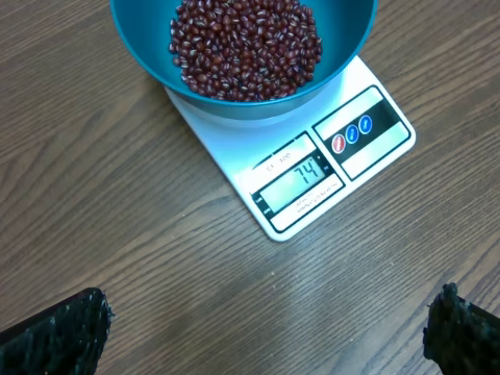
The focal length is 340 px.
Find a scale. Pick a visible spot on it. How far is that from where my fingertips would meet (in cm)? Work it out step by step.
Where the fingertips would meet: pixel (271, 308), depth: about 9.5 cm
Scale: pixel (299, 157), depth: about 27.3 cm
Forward = object depth - fingertip depth = 27.3 - 9.5 = 17.8 cm
Right of the fingertips: about 2.1 cm
Down from the fingertips: about -5.8 cm
Straight-line distance = sqrt(forward^2 + right^2 + down^2) = sqrt(17.8^2 + 2.1^2 + (-5.8)^2) = 18.8 cm
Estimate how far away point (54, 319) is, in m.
0.072
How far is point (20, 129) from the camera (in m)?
0.293
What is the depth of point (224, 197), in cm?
28.5
